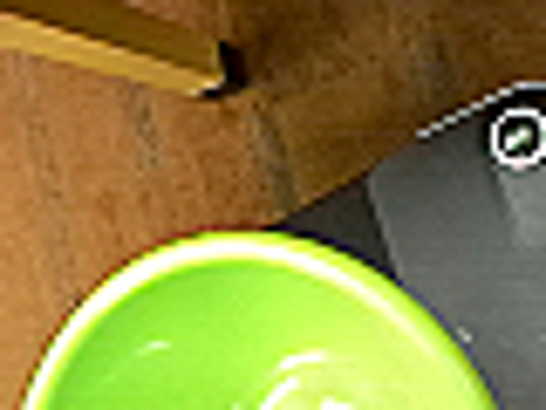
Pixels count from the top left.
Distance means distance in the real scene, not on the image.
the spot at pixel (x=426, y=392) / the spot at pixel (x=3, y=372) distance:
164.0cm.
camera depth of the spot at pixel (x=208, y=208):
117.0cm.
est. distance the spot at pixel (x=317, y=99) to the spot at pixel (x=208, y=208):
30.2cm.
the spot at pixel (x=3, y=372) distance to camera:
160.6cm.
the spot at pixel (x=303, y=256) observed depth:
14.7cm.
